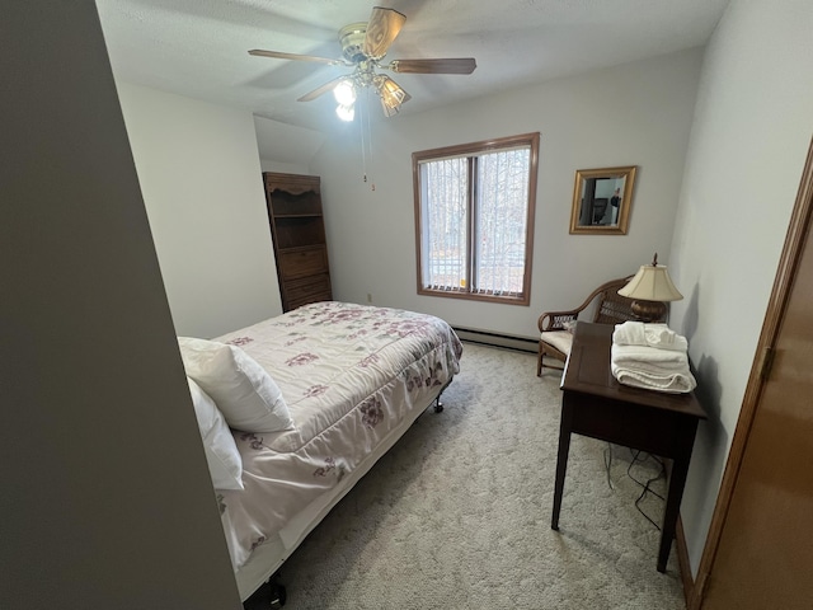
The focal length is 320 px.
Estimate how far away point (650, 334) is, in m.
1.36
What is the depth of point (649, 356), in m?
1.23
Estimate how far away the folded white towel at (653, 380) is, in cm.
119.6
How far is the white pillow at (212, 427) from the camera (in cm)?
101.0
